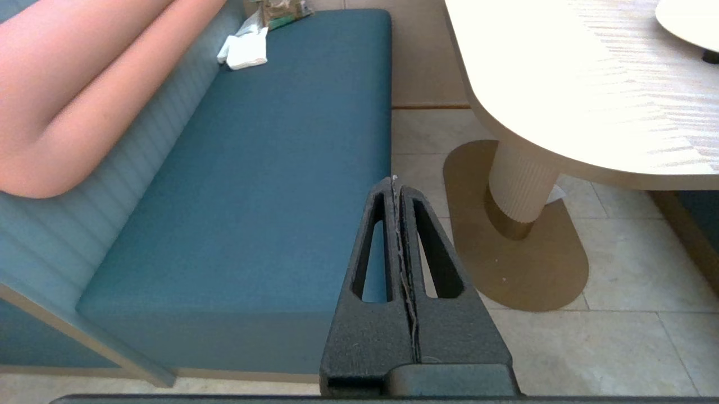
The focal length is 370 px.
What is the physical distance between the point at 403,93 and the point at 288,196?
1.14 metres

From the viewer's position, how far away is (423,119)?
1708 millimetres

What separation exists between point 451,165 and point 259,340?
1.08m

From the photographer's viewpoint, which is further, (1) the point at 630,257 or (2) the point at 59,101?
(1) the point at 630,257

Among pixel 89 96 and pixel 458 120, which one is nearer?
pixel 89 96

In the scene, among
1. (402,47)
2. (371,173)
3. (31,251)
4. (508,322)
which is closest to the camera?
(31,251)

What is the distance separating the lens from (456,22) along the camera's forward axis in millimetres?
545

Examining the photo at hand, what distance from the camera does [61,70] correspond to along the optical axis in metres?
0.58

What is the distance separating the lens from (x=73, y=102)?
599 millimetres

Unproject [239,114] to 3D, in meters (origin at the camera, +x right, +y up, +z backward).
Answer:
(-0.312, 0.235, -0.942)

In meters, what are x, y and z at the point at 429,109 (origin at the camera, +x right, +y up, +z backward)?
(0.327, 0.457, -1.742)

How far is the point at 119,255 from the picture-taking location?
25.96 inches

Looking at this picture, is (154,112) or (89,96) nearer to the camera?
(89,96)

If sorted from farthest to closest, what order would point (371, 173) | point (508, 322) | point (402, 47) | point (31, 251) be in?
1. point (402, 47)
2. point (508, 322)
3. point (371, 173)
4. point (31, 251)

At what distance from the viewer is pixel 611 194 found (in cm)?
137.3

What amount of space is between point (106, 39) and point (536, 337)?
1226mm

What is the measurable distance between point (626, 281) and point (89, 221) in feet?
4.62

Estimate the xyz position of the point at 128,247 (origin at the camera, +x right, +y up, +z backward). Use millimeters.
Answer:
(-425, -75, -670)

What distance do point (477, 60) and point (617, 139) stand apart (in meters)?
0.19

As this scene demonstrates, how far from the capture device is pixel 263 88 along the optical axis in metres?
1.02

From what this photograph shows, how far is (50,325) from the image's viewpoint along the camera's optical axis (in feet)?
2.02

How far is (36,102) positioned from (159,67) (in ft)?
0.85

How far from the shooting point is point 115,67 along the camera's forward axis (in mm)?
673
